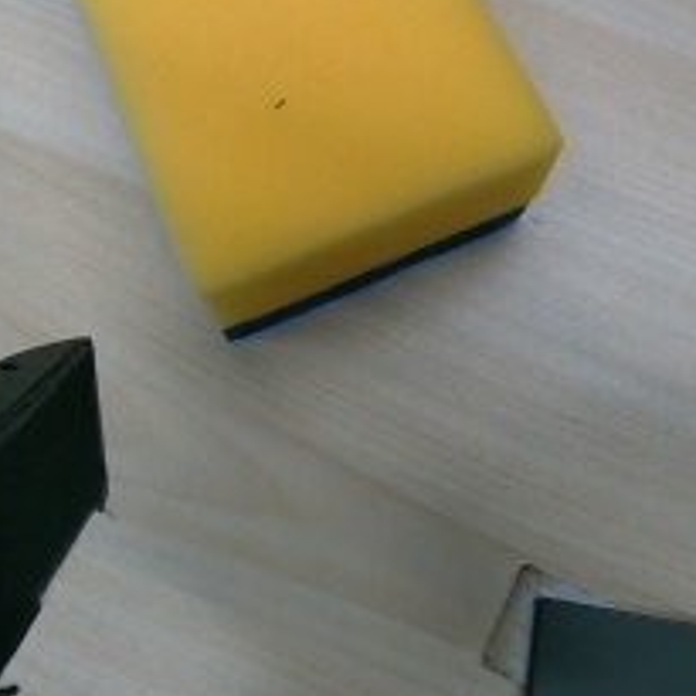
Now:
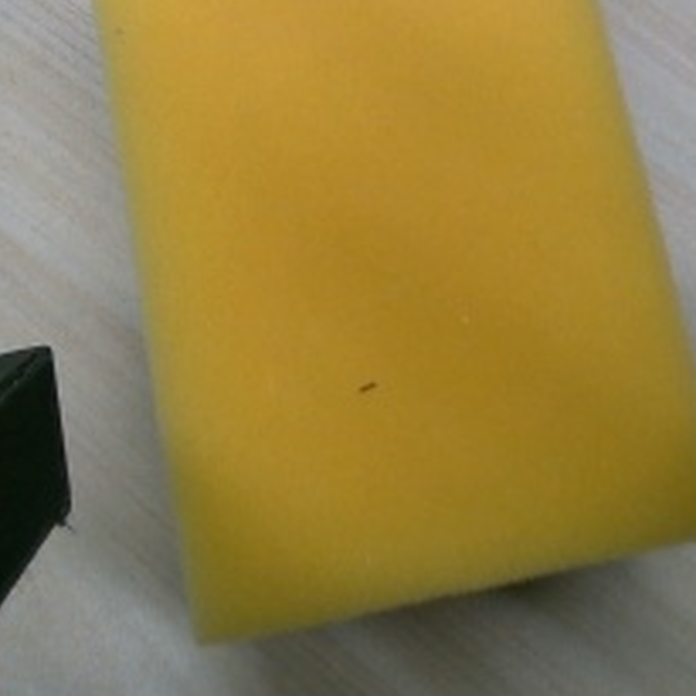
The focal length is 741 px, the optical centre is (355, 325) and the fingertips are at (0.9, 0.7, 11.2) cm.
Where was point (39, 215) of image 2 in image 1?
[25, 112]
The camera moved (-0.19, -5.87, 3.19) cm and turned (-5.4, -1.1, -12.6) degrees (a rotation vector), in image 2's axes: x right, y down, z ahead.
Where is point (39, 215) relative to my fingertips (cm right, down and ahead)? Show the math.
Same point in image 1: (25, 112)
Lens distortion: small
With the camera's turn undone = (25, 112) rotated by (5.4, 1.1, 12.6) degrees = (94, -32)
Parallax in y = -32 − 215 = -247 px
Pixels from centre = -32 − 325 = -357 px
Depth = (focal length × move down − pixels from centre × move ahead) ÷ parallax = (741 × (-5.87) − (-357) × 3.19) ÷ (-247) = (-4349.67 − (-1138.83)) ÷ (-247) = -3210.84 ÷ (-247) = 13.0 cm
Right of the camera = (x − centre x) × depth ÷ focal length = (39 − 355) × 13.0 ÷ 741 = -5.5 cm
Down from the camera = (y − centre y) × depth ÷ focal length = (215 − 325) × 13.0 ÷ 741 = -1.9 cm
Offset = (right, down, depth) − fingertips = (-5.5, -1.9, 13.0) − (0.9, 0.7, 11.2) = (-6.4, -2.6, 1.8) cm
Between the fingers? no
